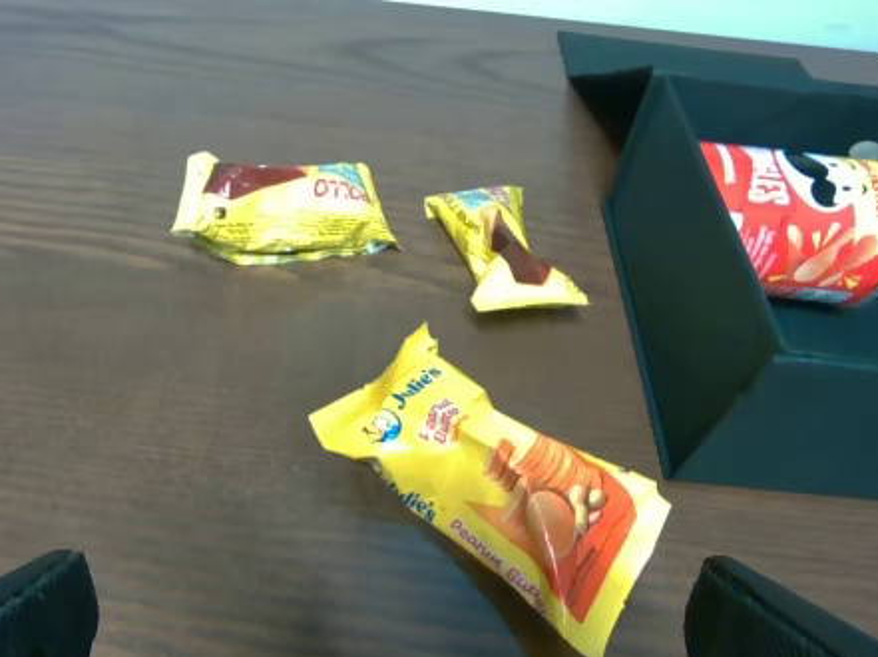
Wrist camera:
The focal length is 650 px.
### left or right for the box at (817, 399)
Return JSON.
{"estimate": "right"}

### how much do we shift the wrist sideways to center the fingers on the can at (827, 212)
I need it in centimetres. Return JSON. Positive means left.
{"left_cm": -18.6}

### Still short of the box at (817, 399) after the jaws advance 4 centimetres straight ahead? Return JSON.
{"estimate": true}

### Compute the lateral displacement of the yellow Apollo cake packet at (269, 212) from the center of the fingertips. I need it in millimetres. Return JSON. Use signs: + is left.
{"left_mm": 54}

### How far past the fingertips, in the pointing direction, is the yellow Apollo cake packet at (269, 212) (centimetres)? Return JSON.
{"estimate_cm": 22.8}

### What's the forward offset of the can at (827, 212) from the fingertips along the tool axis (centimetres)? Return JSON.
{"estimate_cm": 20.0}

